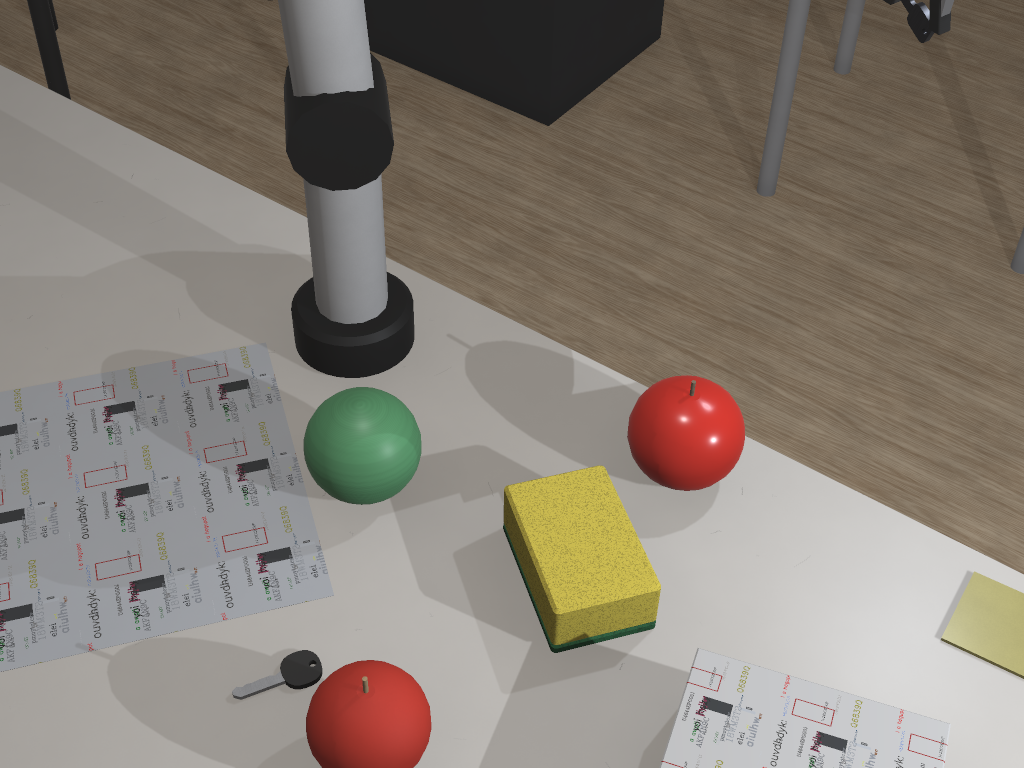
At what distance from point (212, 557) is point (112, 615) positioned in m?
0.062

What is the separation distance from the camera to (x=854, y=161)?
218.9 cm

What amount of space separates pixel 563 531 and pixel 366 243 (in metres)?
0.213

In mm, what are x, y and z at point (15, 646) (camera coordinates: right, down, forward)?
(-260, 137, 745)

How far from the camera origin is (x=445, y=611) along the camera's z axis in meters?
0.767

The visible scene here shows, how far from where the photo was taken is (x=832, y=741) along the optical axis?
665 mm

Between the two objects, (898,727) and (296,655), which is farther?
(296,655)

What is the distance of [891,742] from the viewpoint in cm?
66.5

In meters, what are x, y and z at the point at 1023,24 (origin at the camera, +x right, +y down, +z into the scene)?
(0.896, -0.630, 2.492)

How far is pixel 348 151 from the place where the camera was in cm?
77.7

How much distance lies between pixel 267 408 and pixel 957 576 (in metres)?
0.416

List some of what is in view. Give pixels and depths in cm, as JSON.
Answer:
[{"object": "key", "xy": [288, 675], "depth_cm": 73.1}]

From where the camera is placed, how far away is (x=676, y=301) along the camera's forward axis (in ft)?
6.386

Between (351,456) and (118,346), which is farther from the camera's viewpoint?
(118,346)

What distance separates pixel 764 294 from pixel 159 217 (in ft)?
3.696

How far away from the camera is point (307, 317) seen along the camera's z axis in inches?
34.68

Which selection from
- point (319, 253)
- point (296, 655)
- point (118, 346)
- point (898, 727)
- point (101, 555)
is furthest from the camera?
point (118, 346)

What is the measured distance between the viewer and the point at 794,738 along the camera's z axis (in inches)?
26.22
